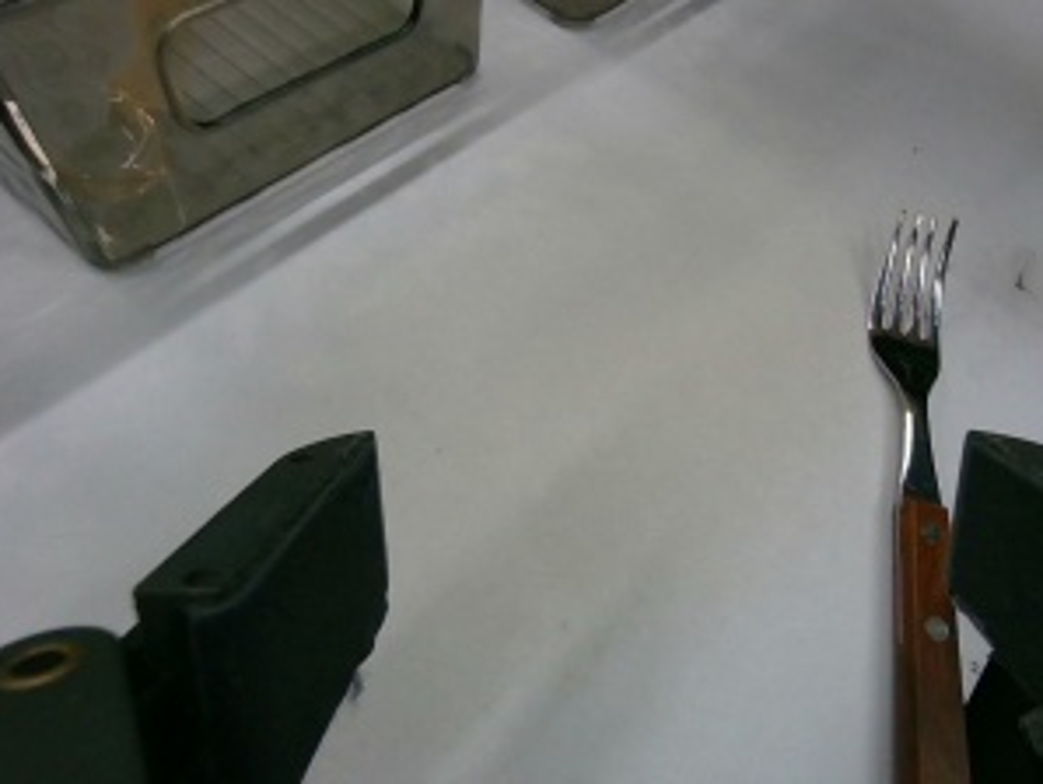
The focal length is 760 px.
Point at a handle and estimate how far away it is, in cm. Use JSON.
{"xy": [925, 582], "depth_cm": 19.6}
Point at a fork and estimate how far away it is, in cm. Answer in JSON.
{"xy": [932, 761], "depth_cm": 17.2}
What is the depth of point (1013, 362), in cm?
25.5
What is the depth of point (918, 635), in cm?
18.8
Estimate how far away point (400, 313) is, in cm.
22.1
